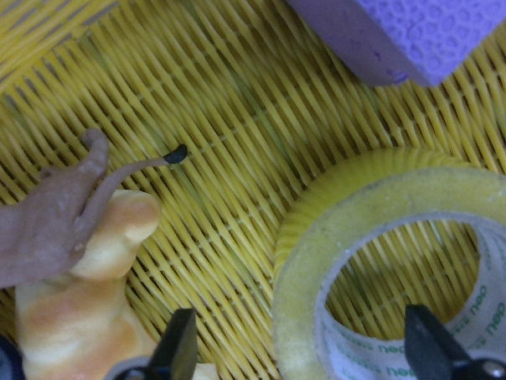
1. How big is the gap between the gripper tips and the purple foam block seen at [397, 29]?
The purple foam block seen at [397, 29] is 11.7 centimetres away.
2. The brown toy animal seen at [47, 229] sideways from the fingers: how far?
8.5 centimetres left, more or less.
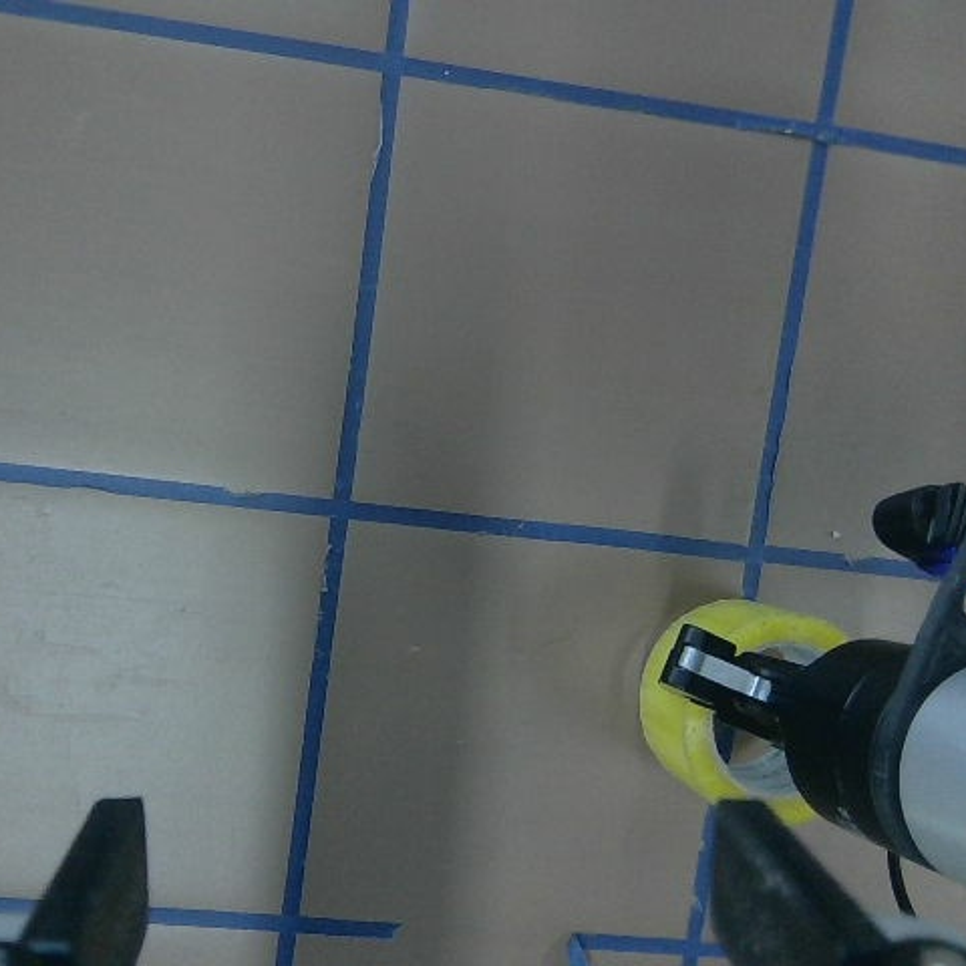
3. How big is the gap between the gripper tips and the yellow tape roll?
The yellow tape roll is 37.3 centimetres away.
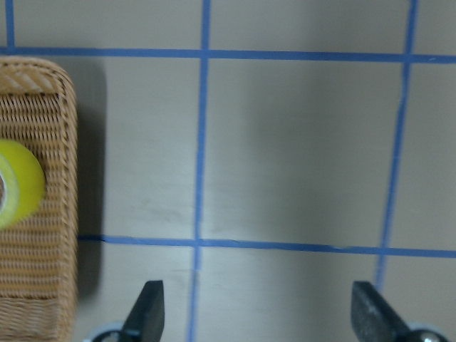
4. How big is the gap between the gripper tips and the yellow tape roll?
The yellow tape roll is 34.9 centimetres away.
